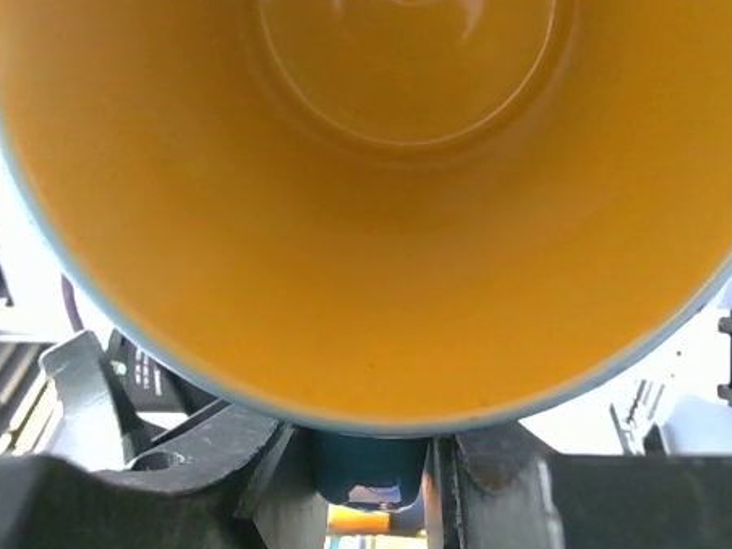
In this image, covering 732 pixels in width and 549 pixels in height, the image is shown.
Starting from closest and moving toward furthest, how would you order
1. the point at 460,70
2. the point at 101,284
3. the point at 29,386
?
the point at 101,284 → the point at 460,70 → the point at 29,386

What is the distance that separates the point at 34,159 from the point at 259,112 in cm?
5.7

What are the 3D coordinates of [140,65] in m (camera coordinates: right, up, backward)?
(-0.034, 0.031, -0.097)

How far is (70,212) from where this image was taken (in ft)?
0.246

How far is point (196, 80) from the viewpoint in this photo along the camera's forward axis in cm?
11.0

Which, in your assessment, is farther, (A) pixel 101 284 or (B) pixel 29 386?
(B) pixel 29 386

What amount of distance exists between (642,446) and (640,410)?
53 mm

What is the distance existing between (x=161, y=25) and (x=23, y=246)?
821mm

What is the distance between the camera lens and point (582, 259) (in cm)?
9.3

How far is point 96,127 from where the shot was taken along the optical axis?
0.085m

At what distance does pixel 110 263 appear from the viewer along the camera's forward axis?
0.252 ft

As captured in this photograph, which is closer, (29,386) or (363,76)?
(363,76)

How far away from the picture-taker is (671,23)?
0.095 metres

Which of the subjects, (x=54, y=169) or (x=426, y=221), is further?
(x=426, y=221)

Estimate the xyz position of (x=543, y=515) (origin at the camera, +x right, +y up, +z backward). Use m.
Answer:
(0.009, -0.012, -0.031)

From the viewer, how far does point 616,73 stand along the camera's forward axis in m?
0.110

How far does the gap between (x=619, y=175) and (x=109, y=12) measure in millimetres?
80

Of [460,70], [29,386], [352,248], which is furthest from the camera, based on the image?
[29,386]

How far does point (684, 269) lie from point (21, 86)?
8.1 centimetres

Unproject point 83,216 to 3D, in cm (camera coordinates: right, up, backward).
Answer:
(-3.3, 0.7, -7.7)

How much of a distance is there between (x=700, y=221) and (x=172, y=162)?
0.247 feet

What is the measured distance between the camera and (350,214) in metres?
0.120

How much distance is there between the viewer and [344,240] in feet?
0.372
